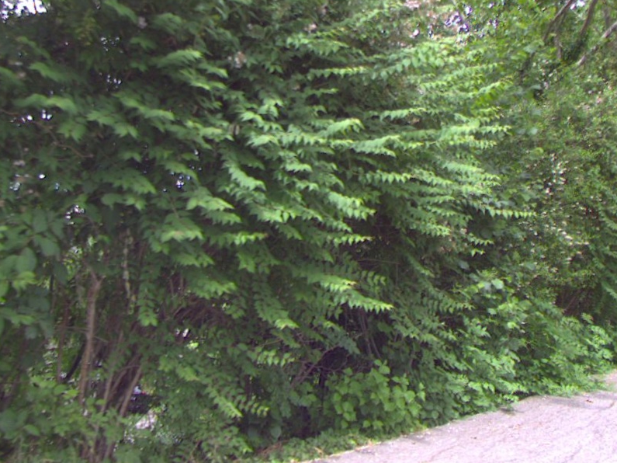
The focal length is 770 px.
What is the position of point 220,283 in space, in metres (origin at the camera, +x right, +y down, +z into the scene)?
(-0.53, 0.29, 4.54)

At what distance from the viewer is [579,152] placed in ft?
30.5

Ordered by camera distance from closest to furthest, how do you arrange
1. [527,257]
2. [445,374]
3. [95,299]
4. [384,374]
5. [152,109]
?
[152,109], [95,299], [445,374], [384,374], [527,257]

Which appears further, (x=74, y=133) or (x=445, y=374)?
(x=445, y=374)

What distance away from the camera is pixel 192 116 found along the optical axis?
13.1ft

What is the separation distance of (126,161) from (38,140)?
52 centimetres

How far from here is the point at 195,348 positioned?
4.98 m

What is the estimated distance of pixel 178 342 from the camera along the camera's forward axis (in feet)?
19.1

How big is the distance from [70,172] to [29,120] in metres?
0.36

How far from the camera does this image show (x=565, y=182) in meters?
8.81

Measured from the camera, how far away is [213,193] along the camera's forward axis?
13.8ft

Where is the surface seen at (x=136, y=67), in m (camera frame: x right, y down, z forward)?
(-0.98, -0.90, 4.33)

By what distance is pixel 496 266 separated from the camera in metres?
8.27

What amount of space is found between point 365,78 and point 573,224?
4.75 m

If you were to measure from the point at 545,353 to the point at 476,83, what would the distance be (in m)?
3.67

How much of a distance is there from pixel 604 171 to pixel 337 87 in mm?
5501

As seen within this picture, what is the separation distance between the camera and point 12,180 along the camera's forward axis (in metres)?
3.89

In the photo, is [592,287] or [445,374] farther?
[592,287]

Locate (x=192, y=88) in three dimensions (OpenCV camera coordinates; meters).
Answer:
(-0.67, -0.79, 4.35)

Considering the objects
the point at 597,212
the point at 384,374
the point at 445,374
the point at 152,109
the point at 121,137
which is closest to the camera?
the point at 152,109

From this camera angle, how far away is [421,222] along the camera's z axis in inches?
227

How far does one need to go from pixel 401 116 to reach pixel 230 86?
172cm
